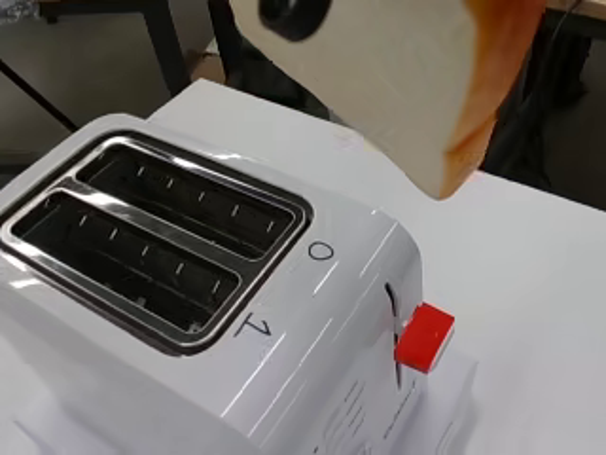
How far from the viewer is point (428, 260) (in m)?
0.579

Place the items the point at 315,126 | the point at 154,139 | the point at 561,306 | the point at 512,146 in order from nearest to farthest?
the point at 154,139 < the point at 561,306 < the point at 315,126 < the point at 512,146

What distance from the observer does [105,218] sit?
33.2cm

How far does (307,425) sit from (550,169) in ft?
5.680

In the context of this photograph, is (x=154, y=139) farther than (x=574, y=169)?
No

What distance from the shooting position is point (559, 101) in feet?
6.561

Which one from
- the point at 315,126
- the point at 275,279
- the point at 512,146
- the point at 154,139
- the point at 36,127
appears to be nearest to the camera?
the point at 275,279

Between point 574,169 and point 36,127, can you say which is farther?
point 36,127

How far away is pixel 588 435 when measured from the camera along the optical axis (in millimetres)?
449

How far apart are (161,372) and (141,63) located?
244.1 centimetres

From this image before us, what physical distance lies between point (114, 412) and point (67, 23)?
2.891 meters

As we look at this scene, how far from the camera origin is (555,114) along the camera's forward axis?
1951 millimetres

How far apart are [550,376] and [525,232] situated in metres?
0.160

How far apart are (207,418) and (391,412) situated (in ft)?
0.509

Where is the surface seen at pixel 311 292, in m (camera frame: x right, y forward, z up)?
(0.003, 0.271, -0.031)

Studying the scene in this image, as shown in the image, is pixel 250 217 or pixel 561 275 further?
pixel 561 275

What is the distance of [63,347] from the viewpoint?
0.982 feet

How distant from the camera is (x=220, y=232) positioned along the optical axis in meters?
0.341

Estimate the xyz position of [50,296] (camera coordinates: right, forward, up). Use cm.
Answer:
(-12.6, 28.6, -3.4)

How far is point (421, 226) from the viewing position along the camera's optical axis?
23.98 inches

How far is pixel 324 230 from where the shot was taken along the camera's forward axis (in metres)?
0.296

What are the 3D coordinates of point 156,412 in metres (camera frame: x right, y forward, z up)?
(-0.071, 0.276, -0.088)

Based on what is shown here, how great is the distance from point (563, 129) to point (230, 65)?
1.144 m
